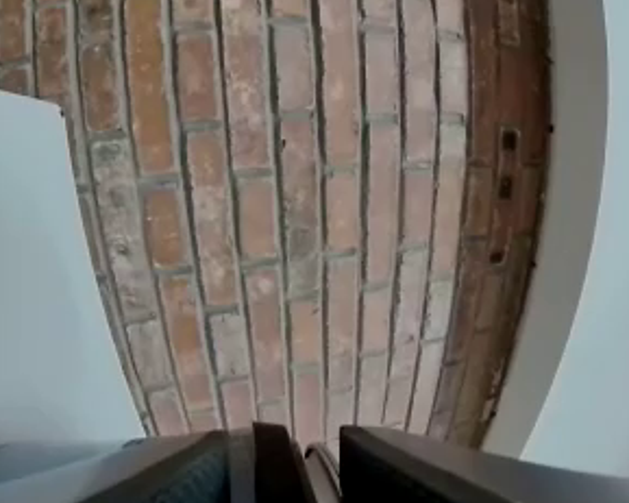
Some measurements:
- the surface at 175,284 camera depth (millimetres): 409
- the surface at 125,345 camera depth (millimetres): 411
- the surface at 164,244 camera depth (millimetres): 392
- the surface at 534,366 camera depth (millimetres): 521
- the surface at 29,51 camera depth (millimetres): 284
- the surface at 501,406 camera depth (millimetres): 600
